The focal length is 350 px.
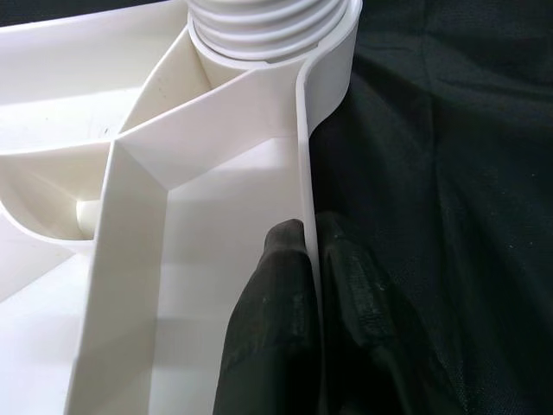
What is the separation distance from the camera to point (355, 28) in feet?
0.381

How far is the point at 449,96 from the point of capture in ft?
0.478

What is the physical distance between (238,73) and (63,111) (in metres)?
0.122

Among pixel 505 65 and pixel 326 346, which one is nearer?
pixel 326 346

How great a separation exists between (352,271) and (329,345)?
14 mm

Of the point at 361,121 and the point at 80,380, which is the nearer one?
the point at 80,380

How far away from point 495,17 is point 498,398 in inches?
6.18

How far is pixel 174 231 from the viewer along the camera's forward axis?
5.68 inches

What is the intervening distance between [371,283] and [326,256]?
12 millimetres

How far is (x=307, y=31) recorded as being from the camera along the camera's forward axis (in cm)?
11.0

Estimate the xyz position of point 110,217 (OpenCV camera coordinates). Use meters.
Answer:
(-0.055, 0.003, 0.114)

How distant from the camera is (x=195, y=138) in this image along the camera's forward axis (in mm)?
137

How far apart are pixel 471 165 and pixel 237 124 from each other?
90 millimetres

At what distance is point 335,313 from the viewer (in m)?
0.062

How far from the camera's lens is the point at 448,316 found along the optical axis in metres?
0.108

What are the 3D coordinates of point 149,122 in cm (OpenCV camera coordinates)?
(-4.7, -3.1, 12.8)

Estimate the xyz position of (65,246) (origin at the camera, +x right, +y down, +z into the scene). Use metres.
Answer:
(-0.075, 0.014, 0.123)

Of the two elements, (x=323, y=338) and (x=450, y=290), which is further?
(x=450, y=290)

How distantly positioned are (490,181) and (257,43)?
9.5 centimetres

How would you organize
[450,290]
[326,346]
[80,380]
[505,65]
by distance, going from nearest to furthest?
[326,346] < [80,380] < [450,290] < [505,65]

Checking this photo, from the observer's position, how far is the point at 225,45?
120 mm

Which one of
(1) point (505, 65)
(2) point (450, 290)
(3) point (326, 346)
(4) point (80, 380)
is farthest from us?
(1) point (505, 65)

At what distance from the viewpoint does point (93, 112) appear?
196 millimetres
